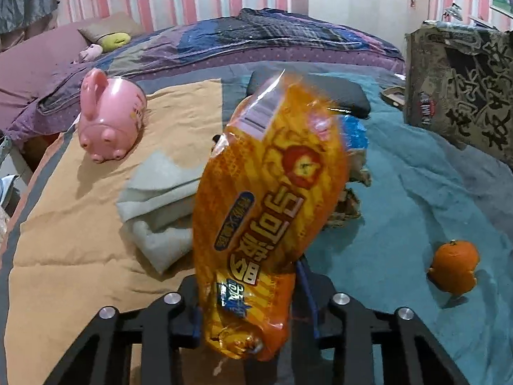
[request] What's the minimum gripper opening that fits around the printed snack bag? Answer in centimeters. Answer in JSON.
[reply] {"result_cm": 4.9}
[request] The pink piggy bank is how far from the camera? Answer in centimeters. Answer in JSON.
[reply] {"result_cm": 16.6}
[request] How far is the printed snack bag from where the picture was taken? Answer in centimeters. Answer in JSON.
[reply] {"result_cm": 7.6}
